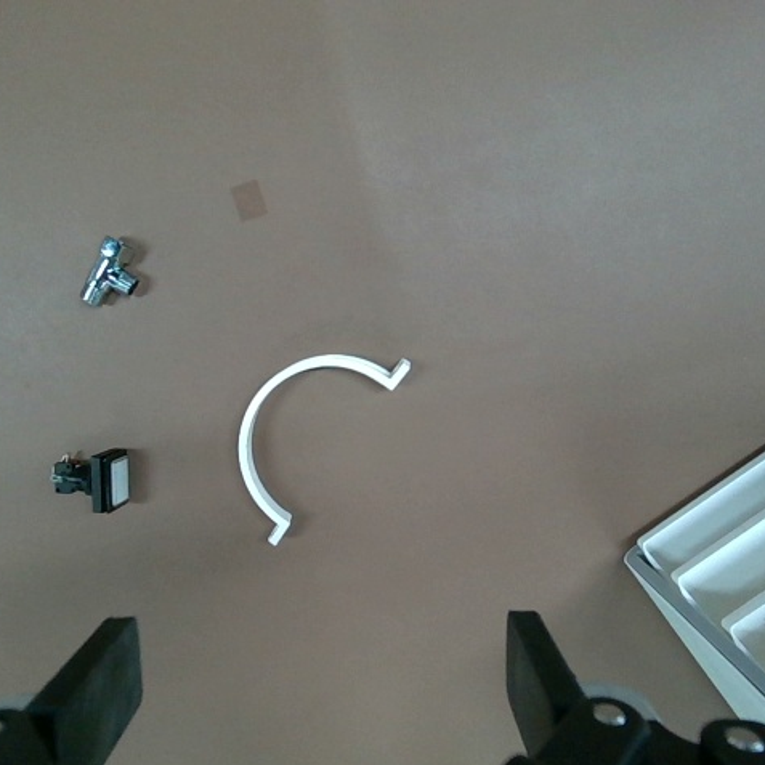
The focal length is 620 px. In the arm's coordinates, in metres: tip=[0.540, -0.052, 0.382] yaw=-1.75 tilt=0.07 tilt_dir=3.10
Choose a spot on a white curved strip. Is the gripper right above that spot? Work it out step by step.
White curved strip: at (268, 390)
Where the gripper would land: (350, 394)
Gap right in the picture ≈ -0.069 m
Gap up in the picture ≈ 0.007 m
Picture right, in the arm's axes = (cos(yaw), sin(yaw)) = (cos(-1.75), sin(-1.75)) = (-0.178, -0.984)
Picture up, in the arm's axes = (-sin(yaw), cos(yaw)) = (0.984, -0.178)
Move = gap right × picture right + gap up × picture up = -0.069 × (-0.178, -0.984) + 0.007 × (0.984, -0.178) = (0.019, 0.067) m
Target = tip + move = (0.540, -0.052) + (0.019, 0.067) = (0.559, 0.015) m
Length of the move = √(0.019² + 0.067²) = 0.070 m
Lined up (within 0.02 m)? 0.070 ≥ 0.02, so no
